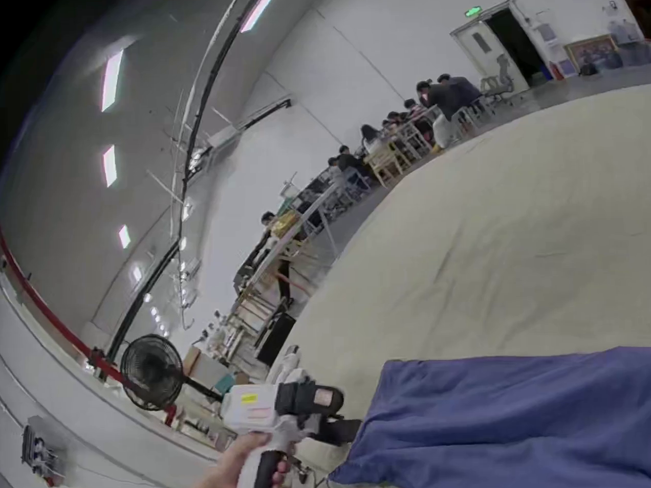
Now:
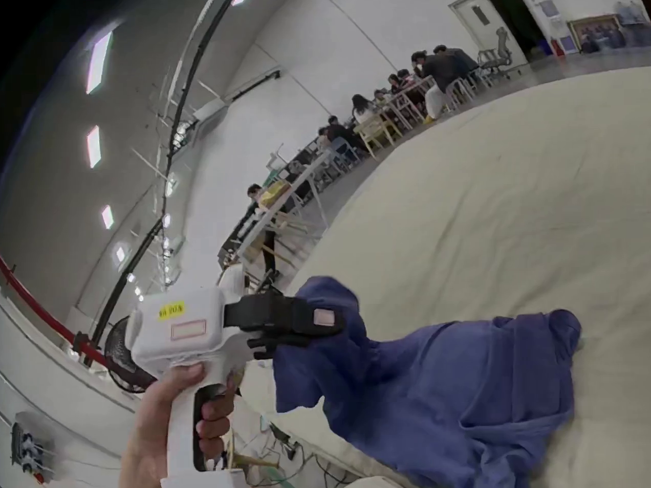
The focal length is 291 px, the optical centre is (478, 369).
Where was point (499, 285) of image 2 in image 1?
[491, 314]
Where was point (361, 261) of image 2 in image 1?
[366, 292]
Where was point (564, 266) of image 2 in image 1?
[553, 293]
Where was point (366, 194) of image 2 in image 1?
[373, 225]
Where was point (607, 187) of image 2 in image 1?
[596, 211]
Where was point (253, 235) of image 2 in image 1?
[266, 263]
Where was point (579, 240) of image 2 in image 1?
[568, 266]
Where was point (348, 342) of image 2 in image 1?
moved
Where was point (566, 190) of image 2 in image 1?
[557, 216]
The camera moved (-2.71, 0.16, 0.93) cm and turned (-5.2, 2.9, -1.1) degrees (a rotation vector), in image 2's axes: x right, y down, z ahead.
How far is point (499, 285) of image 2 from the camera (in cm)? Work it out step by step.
Same point in image 1: (491, 314)
Lens distortion: small
With the camera's turn undone = (491, 314) rotated by (5.2, -2.9, 1.1) degrees = (478, 286)
Disparity in x = 478 - 499 = -21 px
Pixels from centre = 478 - 478 = 0 px
Depth = (focal length * move right - pixels from centre * move ahead) / disparity = (291 * (-2.71) - 0 * 0.93) / (-21) = (-788.61 - 0) / (-21) = -788.61 / (-21) = 37.6 cm
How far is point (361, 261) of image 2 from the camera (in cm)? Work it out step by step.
Same point in image 1: (366, 292)
Lens distortion: too large to triangulate
Estimated depth: about 64.0 cm
